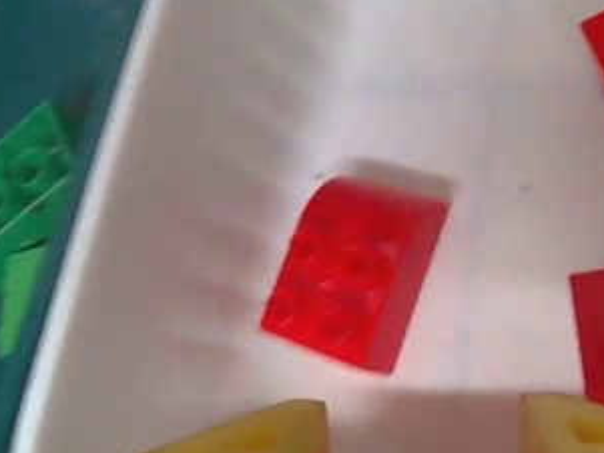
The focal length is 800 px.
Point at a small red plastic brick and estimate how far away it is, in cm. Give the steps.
Position in the image: (346, 293)
Edge pixels: (324, 353), (381, 186)
Span in pixels = sqrt((381 - 324)^2 + (353 - 186)^2) = 176 px
True span ≈ 4.5 cm
Depth = focal length * true span / span in pixels = 800 * 4.5 / 176 = 20.5 cm
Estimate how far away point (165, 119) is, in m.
0.191
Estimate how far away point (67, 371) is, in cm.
16.8
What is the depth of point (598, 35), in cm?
18.2
